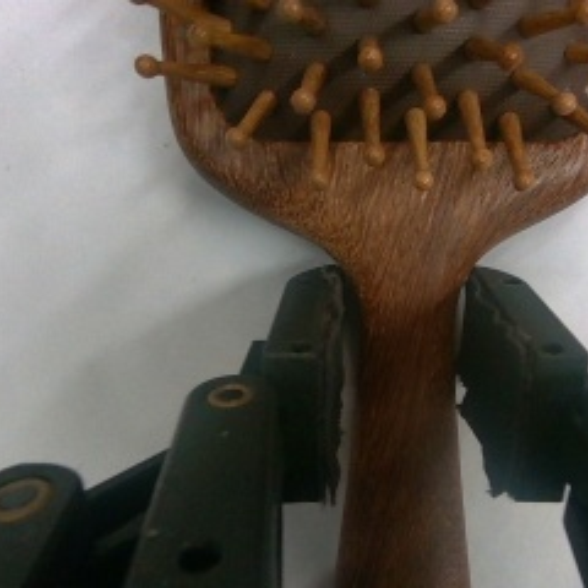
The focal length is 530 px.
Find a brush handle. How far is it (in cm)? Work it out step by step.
Position in the image: (400, 550)
Edge pixels: (354, 441), (456, 441)
Apparent size = 456 - 354 = 102 px
Actual size ≈ 1.7 cm
Distance from the camera = focal length · actual size / apparent size = 530 · 1.7 / 102 = 8.8 cm
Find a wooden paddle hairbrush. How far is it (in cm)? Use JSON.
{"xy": [405, 126], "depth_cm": 7.9}
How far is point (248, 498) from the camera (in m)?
0.052
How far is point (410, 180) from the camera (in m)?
0.082
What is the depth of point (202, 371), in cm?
11.0
